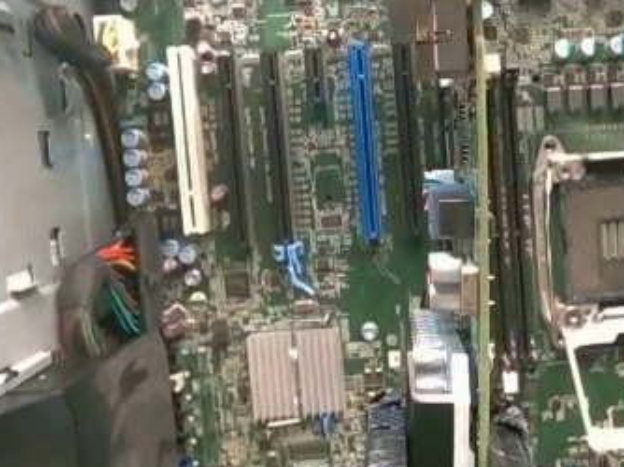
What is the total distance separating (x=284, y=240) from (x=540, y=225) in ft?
0.400

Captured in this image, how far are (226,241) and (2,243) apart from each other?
11.4 centimetres

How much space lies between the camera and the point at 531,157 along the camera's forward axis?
341 millimetres

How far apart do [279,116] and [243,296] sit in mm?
87

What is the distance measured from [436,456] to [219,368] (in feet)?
0.828

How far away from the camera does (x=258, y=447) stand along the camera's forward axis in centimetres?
37.0

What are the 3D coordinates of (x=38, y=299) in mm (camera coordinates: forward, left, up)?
(289, 101, -24)

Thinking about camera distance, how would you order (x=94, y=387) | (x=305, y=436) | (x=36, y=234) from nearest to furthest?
(x=94, y=387) → (x=36, y=234) → (x=305, y=436)

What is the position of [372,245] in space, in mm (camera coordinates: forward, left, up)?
(352, -30, -6)

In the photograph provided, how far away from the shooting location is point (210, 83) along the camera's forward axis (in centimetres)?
35.2

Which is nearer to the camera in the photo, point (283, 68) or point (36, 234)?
point (36, 234)

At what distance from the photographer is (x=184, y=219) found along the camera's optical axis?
0.347 metres

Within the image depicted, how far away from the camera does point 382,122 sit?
13.62 inches

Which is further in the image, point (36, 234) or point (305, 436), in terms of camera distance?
point (305, 436)

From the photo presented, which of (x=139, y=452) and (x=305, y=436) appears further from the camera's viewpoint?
(x=305, y=436)

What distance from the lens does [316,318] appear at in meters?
0.358

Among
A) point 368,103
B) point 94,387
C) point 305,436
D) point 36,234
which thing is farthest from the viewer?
point 305,436

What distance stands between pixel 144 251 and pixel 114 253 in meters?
0.020

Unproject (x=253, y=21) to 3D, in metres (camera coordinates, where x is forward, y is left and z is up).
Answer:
(0.349, 0.027, 0.100)

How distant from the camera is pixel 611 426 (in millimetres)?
351

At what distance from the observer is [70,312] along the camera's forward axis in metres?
0.297

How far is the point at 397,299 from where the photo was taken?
35.5 centimetres

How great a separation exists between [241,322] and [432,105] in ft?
0.454
